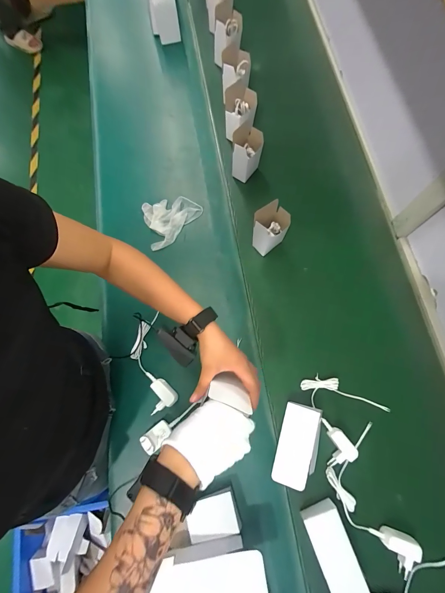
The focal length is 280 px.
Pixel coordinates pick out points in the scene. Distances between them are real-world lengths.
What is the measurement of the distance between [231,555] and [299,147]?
1.018m

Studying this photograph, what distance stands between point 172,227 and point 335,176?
0.578 metres

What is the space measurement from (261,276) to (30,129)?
7.198 ft

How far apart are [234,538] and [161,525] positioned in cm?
30.9

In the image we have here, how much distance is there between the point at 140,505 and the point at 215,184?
69.2cm

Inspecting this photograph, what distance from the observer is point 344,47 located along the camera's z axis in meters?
1.326

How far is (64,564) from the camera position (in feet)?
2.779

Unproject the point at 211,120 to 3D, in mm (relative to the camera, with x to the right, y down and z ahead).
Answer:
(-32, -513, 819)

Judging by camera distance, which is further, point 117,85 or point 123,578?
point 117,85

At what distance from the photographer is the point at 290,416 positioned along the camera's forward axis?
560 mm

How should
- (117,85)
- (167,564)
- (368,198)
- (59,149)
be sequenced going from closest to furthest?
(167,564) < (368,198) < (117,85) < (59,149)

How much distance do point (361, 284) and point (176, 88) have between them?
2.895 feet

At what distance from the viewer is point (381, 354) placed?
2.302 feet

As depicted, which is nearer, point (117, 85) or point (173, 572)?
point (173, 572)

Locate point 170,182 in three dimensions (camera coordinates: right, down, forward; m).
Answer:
(-0.147, -0.323, 0.799)

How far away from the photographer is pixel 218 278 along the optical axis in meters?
0.704

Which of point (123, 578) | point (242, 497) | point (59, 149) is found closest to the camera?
point (123, 578)

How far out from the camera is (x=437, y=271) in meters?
0.649

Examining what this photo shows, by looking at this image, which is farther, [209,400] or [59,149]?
[59,149]

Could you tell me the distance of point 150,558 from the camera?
0.851ft

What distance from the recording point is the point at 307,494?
55.6cm

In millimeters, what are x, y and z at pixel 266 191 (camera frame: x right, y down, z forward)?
(123, -290, 779)

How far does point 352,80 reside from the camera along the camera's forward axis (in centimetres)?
142.5
